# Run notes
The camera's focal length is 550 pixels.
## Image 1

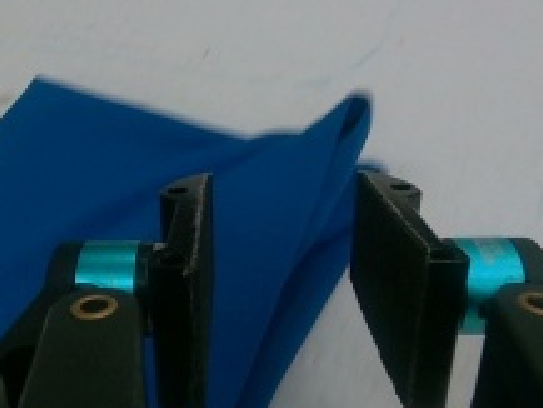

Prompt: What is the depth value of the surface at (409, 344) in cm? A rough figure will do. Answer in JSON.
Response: {"estimate_cm": 9}

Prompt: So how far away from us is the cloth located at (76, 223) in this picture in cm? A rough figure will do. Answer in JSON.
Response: {"estimate_cm": 20}

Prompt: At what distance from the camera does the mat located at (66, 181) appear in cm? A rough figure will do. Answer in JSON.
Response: {"estimate_cm": 21}

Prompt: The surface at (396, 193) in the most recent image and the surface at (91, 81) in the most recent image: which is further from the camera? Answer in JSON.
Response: {"estimate": "surface at (91, 81) in the most recent image"}

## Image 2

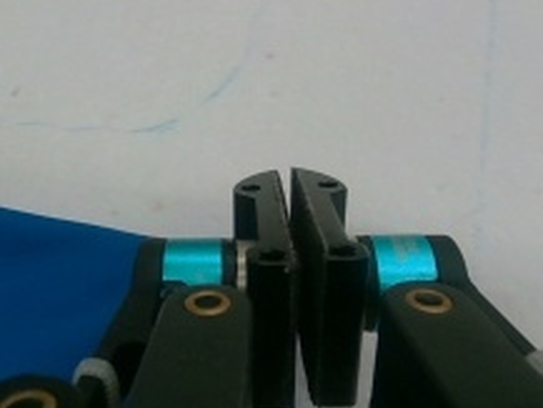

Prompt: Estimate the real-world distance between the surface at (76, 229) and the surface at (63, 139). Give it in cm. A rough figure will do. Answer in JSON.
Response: {"estimate_cm": 4}

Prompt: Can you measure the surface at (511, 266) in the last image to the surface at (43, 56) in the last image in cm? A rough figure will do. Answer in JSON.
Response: {"estimate_cm": 16}

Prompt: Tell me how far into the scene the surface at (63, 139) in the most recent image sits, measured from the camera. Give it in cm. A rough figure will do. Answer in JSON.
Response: {"estimate_cm": 16}

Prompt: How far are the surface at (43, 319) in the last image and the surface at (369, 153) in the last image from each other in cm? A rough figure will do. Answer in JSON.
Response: {"estimate_cm": 9}

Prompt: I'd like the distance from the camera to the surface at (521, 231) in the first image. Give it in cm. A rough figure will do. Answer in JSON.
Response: {"estimate_cm": 17}

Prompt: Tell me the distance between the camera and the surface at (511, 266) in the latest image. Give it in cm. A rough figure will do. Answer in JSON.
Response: {"estimate_cm": 12}

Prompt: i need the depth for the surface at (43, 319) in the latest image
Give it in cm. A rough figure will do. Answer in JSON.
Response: {"estimate_cm": 12}

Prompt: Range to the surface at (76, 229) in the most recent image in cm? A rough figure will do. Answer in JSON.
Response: {"estimate_cm": 14}

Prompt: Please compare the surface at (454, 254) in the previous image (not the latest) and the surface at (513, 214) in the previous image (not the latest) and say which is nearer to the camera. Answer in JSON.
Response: {"estimate": "surface at (454, 254) in the previous image (not the latest)"}

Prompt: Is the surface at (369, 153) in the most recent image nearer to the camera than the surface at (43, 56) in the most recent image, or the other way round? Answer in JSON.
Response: {"estimate": "surface at (369, 153) in the most recent image"}

